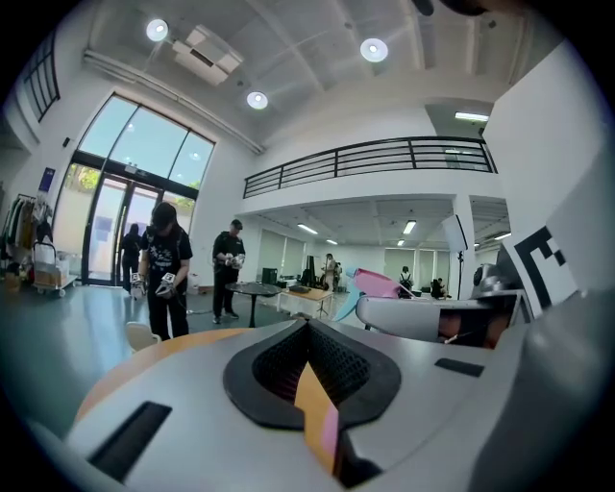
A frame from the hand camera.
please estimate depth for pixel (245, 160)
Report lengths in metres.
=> 4.003 m or so.
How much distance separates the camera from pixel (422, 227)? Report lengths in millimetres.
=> Approximately 3358 mm.
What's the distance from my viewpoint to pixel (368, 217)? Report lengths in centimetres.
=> About 351.0 cm.
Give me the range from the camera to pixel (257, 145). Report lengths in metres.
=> Pixel (257, 145) sits about 3.826 m away.
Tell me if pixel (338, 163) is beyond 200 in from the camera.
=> No.
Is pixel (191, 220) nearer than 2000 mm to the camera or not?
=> No.
